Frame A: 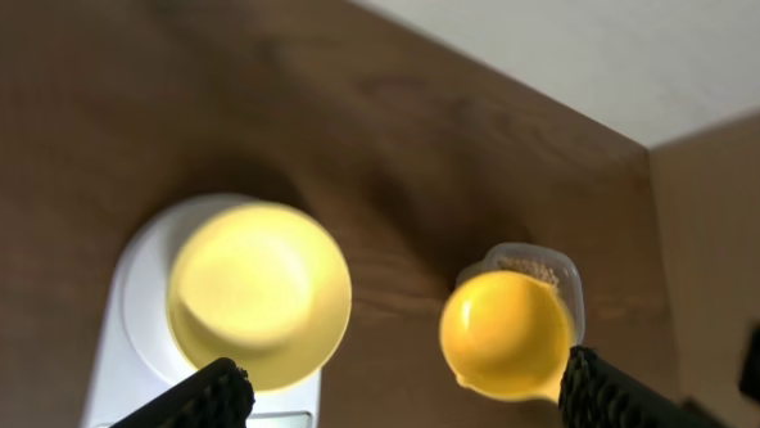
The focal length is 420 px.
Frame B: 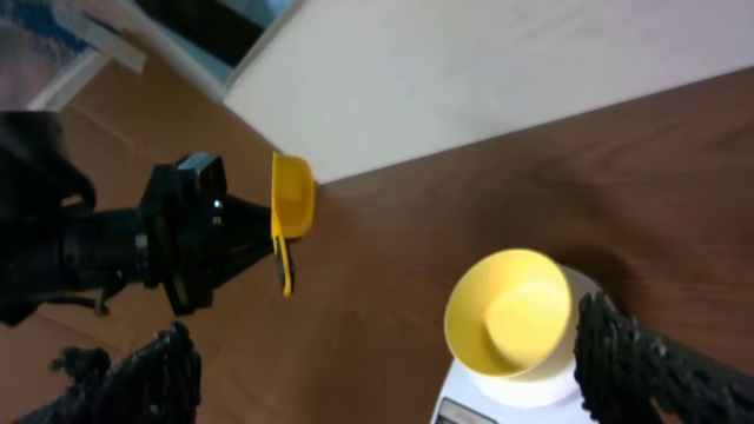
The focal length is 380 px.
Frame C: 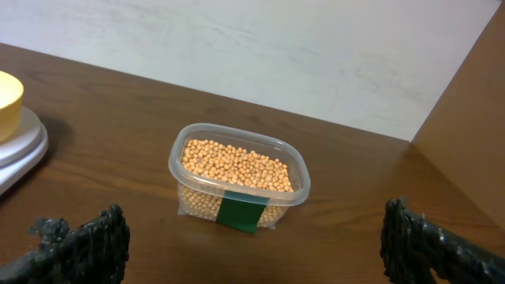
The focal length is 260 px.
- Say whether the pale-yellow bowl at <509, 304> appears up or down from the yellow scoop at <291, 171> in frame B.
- Down.
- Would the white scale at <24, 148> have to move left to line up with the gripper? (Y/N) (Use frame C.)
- N.
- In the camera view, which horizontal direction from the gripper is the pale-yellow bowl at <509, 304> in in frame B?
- Right.
